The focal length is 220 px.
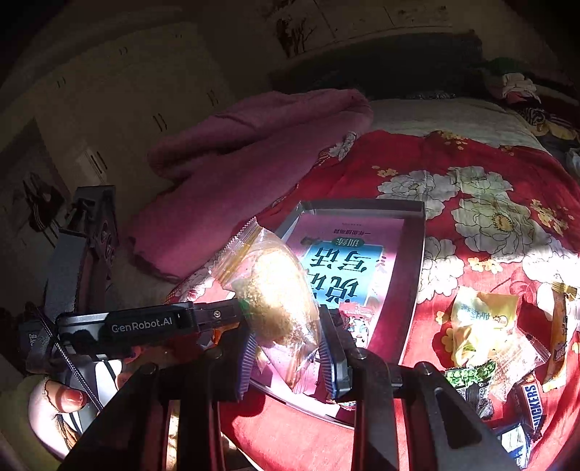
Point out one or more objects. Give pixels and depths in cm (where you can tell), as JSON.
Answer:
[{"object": "green pea packet", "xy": [468, 377]}, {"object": "red floral quilt", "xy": [471, 203], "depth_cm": 25.9}, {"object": "yellow packet", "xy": [479, 326]}]

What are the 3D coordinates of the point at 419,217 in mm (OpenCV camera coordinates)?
(194, -52, 281)

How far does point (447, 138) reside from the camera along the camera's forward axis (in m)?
0.423

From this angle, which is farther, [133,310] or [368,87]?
[368,87]

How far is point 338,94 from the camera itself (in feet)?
2.445

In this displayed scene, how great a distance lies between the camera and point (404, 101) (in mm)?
1126

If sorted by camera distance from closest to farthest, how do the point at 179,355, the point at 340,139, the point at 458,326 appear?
1. the point at 458,326
2. the point at 179,355
3. the point at 340,139

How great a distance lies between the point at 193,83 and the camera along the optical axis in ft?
6.016

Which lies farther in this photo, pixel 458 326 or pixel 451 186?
pixel 451 186

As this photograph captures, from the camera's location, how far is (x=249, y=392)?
0.206 metres

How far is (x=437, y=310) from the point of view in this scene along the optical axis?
0.620 ft

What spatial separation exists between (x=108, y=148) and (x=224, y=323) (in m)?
2.333

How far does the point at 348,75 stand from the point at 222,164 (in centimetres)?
177.5

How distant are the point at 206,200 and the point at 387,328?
1.351 feet

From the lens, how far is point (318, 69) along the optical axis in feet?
5.216

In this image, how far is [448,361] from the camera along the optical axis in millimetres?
147

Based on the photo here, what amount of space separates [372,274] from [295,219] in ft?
0.596

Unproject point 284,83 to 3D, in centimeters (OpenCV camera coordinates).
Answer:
(-2.5, -182.2, 187.2)
